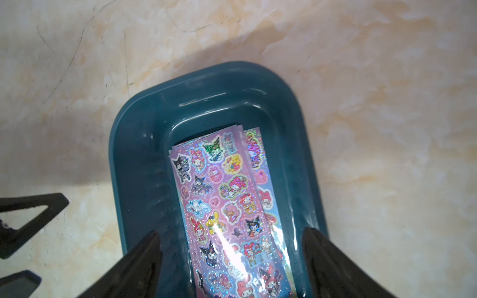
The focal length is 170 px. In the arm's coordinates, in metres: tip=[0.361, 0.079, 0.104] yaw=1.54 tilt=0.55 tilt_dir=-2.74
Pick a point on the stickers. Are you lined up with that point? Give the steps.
Stickers: pixel (227, 201)
Where the gripper would land: (252, 198)
Gap right in the picture: about -0.026 m
Gap up in the picture: about -0.004 m
Picture right, in the arm's axes = (cos(yaw), sin(yaw)) = (cos(1.54), sin(1.54)) = (0.031, 1.000)
Picture up, in the arm's axes = (-sin(yaw), cos(yaw)) = (-1.000, 0.031)
Move = gap right * picture right + gap up * picture up = -0.026 * (0.031, 1.000) + (-0.004) * (-1.000, 0.031) = (0.003, -0.026) m
New position = tip + move = (0.361, 0.079) + (0.003, -0.026) = (0.364, 0.053) m
Length of the move = sqrt(0.003^2 + (-0.026)^2) = 0.026 m
Lined up (within 0.02 m)? 0.026 >= 0.02, so no
